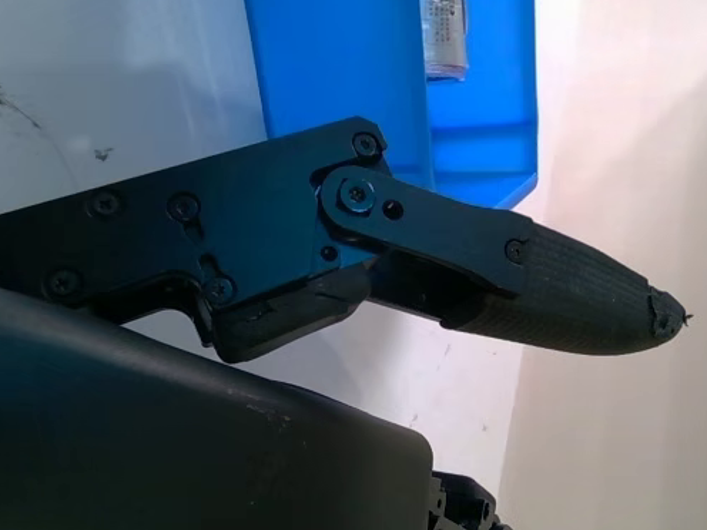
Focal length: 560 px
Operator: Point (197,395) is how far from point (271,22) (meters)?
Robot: It's about 0.174 meters.
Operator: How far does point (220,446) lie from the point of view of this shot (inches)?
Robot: That's 2.5 inches.
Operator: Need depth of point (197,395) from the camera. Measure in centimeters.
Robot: Approximately 6.2 centimeters.
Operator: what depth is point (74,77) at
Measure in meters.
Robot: The depth is 0.152 meters.
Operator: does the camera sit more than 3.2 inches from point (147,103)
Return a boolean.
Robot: true
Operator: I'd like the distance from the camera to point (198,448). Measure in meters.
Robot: Its depth is about 0.061 meters.
